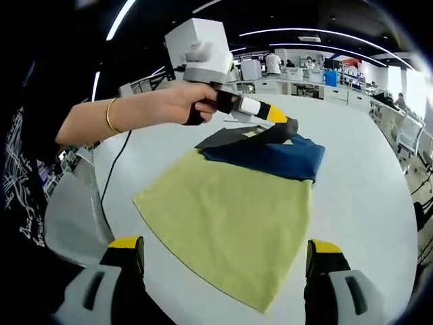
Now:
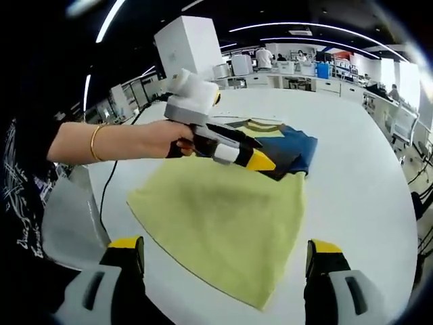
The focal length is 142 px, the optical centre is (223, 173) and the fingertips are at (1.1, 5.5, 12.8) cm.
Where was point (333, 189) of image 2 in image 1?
[339, 198]
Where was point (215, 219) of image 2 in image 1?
[221, 220]
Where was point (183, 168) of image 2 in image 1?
[191, 168]
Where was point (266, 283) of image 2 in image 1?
[269, 287]
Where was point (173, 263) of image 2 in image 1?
[177, 263]
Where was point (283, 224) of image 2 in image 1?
[289, 229]
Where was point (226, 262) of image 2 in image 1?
[230, 264]
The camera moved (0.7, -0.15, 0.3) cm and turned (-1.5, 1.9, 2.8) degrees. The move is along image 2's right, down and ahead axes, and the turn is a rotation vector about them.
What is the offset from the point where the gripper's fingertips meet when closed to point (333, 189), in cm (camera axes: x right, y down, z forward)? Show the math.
Match in image 1: (339, 198)
Lens distortion: too large to triangulate
Depth ~ 20.1 cm
Right of the camera ~ 20.2 cm
Down from the camera ~ 3.0 cm
Offset = (right, down, depth) - fingertips = (20.2, 3.0, 20.1) - (1.1, 5.5, 12.8) = (19.1, -2.5, 7.3) cm
Is that point where the fingertips would close? no
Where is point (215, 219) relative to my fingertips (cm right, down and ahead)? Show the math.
Match in image 1: (221, 220)
Lens distortion: small
Without the rotation = (221, 220) rotated by (1.5, -1.9, -2.8) degrees = (219, 216)
Disparity in x = 219 - 215 = 4 px, too small to triangulate
Depth ~ 21.8 cm
Right of the camera ~ -1.2 cm
Down from the camera ~ 7.4 cm
Offset = (right, down, depth) - fingertips = (-1.2, 7.4, 21.8) - (1.1, 5.5, 12.8) = (-2.3, 1.9, 9.0) cm
Is that point where the fingertips would close? no
